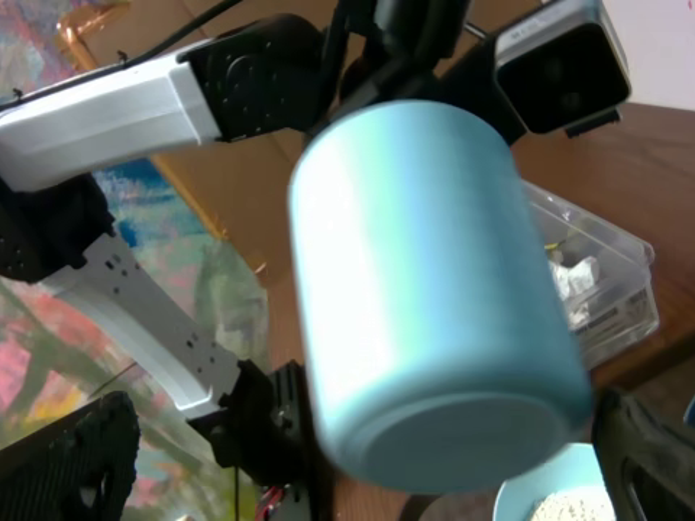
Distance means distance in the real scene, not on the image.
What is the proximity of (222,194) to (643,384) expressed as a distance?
0.802 metres

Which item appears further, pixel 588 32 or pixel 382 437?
pixel 588 32

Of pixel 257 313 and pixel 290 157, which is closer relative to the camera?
pixel 290 157

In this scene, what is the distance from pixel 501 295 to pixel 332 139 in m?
0.062

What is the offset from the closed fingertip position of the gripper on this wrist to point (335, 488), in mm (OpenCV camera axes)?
(-15, 223, 434)

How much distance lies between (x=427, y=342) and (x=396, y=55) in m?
0.199

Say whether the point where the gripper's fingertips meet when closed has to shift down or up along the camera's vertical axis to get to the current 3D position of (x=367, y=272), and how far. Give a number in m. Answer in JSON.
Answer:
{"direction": "up", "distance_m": 0.032}

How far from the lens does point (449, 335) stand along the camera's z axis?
88mm

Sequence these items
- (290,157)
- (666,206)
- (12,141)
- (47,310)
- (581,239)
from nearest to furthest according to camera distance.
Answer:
(12,141) < (581,239) < (666,206) < (290,157) < (47,310)

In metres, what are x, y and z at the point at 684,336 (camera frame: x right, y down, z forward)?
(0.312, 0.070, 0.426)

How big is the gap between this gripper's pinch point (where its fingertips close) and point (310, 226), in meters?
0.050

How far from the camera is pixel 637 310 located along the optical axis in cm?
43.5

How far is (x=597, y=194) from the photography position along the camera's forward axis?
683 mm

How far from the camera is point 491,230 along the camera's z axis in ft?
0.341

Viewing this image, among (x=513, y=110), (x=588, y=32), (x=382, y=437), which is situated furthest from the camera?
(x=513, y=110)

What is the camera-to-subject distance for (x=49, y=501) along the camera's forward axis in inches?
3.04

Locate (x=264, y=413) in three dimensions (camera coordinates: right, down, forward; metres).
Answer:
(-0.093, 0.171, 0.528)

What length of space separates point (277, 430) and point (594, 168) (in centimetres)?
61.6

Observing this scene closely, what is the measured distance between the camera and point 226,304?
1.100 m

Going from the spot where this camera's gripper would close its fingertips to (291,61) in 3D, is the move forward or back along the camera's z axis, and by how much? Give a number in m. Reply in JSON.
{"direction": "forward", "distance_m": 0.165}

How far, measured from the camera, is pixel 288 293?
3.292 ft

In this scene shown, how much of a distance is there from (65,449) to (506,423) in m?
0.080

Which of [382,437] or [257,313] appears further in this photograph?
[257,313]

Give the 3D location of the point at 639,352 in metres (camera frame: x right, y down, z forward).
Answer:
(0.283, 0.089, 0.448)

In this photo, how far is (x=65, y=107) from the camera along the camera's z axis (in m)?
0.303

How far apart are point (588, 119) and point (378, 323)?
0.514ft

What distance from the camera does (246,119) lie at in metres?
0.277
